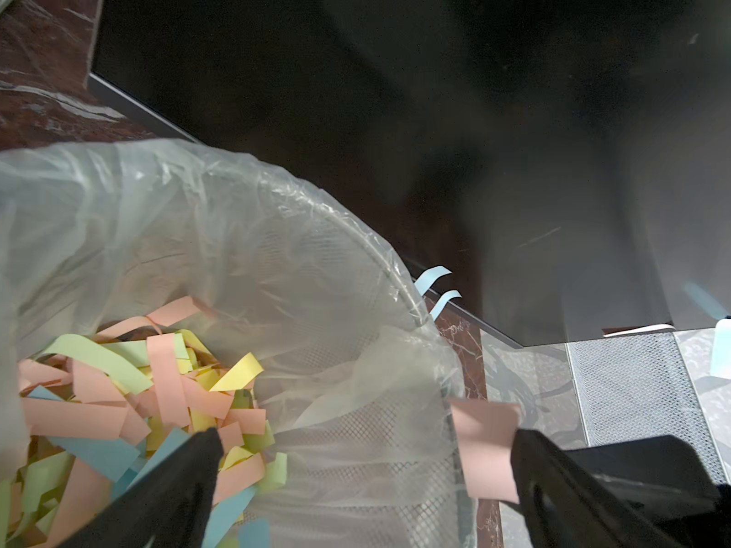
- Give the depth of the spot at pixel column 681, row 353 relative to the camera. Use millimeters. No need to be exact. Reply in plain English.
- Looks like 621 mm.
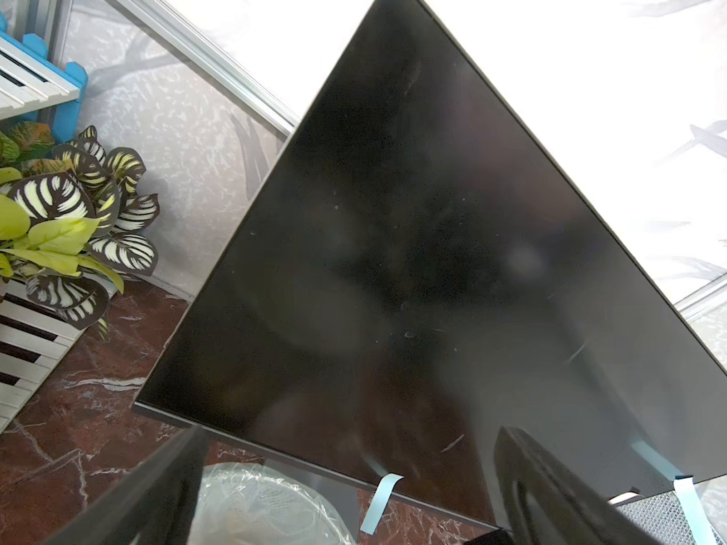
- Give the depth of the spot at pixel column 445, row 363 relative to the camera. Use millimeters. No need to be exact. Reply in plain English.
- Looks like 254 mm.
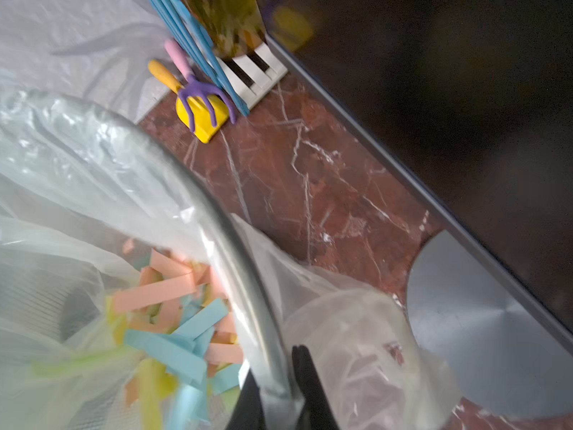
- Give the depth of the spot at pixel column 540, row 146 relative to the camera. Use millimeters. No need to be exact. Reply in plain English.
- Looks like 71 mm.
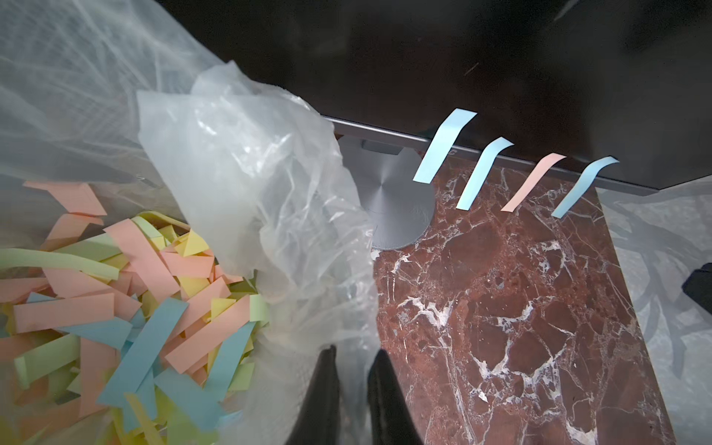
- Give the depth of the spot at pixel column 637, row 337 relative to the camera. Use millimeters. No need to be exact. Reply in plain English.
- Looks like 487 mm.
